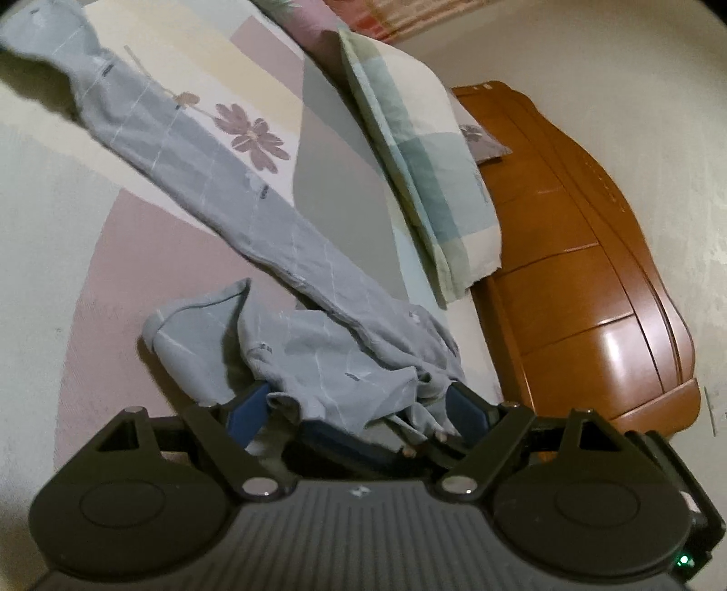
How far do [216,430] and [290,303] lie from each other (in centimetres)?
20.8

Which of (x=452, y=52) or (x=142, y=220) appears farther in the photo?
(x=452, y=52)

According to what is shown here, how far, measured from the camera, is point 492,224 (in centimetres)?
73.4

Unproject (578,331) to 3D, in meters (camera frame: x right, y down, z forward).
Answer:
(0.617, 0.069, 0.820)

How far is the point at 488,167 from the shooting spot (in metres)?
1.180

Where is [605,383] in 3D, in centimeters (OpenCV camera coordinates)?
(66.4, 20.7, 72.9)

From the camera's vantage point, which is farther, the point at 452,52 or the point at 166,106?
the point at 452,52

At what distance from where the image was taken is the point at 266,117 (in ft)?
1.239

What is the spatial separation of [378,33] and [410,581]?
105.52 inches

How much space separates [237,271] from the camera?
0.816 ft

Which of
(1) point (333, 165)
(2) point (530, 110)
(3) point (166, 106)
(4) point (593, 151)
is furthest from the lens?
(2) point (530, 110)

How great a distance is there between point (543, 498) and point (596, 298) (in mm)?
1033

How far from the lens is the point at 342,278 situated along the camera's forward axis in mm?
343

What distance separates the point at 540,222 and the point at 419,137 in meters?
0.591

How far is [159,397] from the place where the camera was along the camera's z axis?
158 mm

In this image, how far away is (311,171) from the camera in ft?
1.392

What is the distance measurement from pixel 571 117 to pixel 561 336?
1.154 meters

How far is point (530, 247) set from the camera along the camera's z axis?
38.62 inches

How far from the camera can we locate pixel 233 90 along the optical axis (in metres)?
0.336

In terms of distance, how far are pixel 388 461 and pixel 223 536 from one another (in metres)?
0.109

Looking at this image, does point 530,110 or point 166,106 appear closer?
point 166,106

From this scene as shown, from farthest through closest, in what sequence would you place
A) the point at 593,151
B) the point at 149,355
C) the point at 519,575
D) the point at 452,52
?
the point at 452,52 → the point at 593,151 → the point at 149,355 → the point at 519,575

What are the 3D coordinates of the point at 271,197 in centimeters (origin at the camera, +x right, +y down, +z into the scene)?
(-8.5, -10.6, 30.8)
